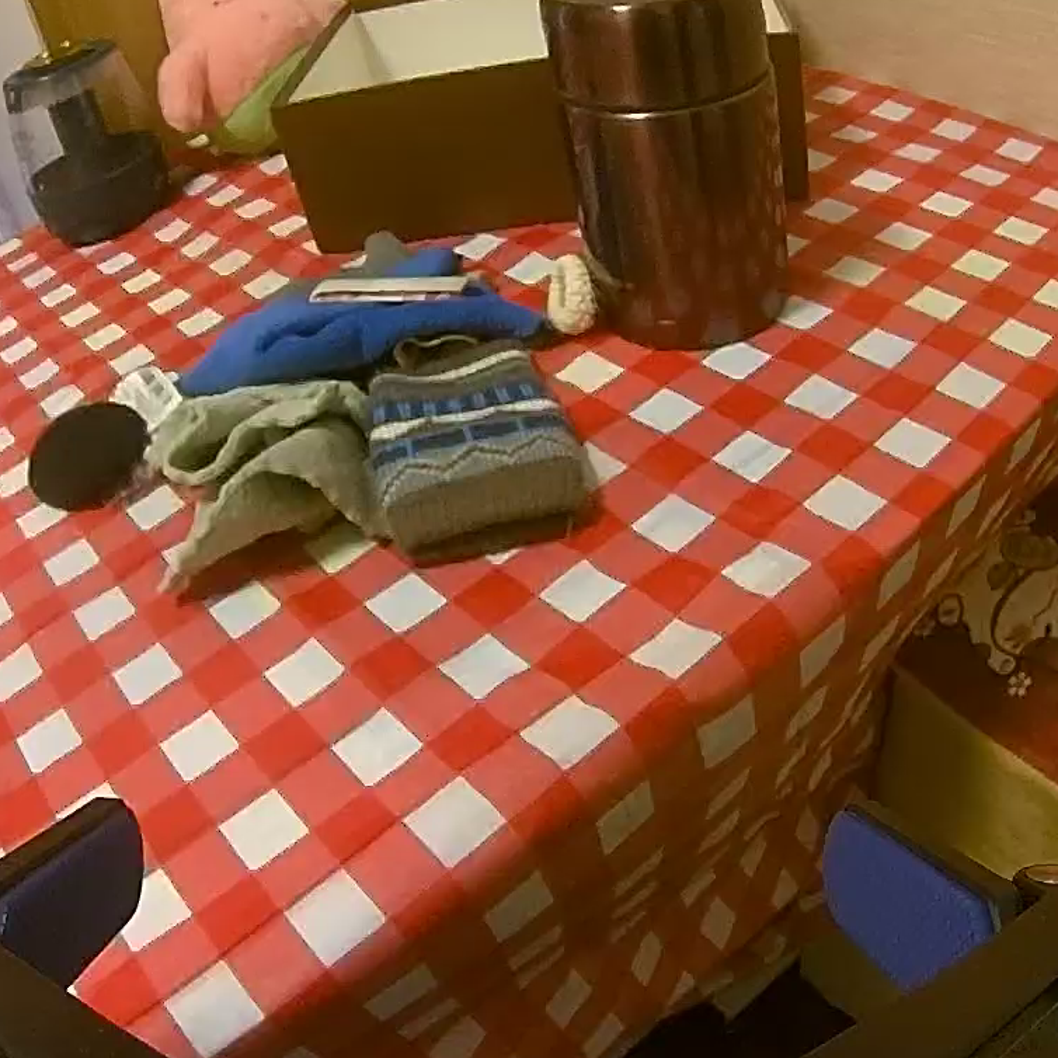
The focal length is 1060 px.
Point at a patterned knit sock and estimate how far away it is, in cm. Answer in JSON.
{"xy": [470, 444], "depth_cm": 48.6}
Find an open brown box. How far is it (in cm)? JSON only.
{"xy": [486, 105], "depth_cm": 62.1}
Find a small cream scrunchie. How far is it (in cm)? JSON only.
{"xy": [573, 292], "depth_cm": 56.3}
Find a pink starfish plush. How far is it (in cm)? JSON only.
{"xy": [226, 30], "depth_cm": 80.4}
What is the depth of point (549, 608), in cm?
44.3
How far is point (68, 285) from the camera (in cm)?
79.1
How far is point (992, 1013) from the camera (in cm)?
6.6
